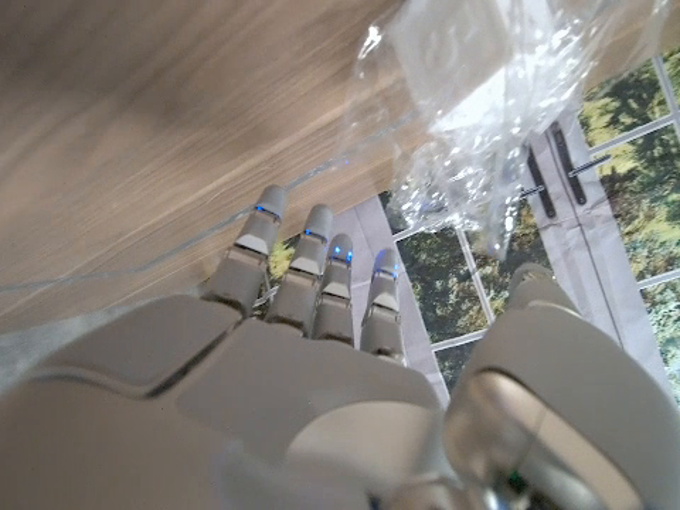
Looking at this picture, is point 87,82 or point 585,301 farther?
point 585,301

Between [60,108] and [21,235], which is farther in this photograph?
[21,235]

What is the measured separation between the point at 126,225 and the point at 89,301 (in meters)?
0.281

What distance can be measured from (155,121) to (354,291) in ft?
1.541

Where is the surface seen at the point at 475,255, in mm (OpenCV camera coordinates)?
(232, 1, 509)

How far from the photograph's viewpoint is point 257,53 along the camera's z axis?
152 millimetres

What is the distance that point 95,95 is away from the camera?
0.146m

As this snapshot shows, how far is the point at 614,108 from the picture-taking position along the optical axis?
41.3 cm

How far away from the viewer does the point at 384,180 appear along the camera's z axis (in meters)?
0.487

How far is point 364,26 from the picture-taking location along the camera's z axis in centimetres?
15.7

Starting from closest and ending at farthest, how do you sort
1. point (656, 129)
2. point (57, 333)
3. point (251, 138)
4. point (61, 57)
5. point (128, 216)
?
point (61, 57) < point (251, 138) < point (128, 216) < point (656, 129) < point (57, 333)

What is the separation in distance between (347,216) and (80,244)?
0.389 metres

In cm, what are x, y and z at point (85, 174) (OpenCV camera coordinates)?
(-13.8, -4.0, 19.8)

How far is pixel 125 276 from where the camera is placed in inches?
17.23

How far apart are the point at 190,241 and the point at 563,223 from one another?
52.3 cm

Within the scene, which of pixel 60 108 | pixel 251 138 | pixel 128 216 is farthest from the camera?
pixel 128 216

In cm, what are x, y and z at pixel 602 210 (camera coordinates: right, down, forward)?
(39.6, -6.3, 42.3)

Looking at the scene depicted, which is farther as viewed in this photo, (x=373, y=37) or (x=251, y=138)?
(x=251, y=138)

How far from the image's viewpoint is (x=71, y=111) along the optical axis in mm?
150

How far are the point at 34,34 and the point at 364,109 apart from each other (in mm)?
172

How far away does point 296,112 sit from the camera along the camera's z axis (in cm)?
21.1

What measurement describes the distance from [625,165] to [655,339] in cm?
24.6

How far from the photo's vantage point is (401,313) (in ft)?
1.882
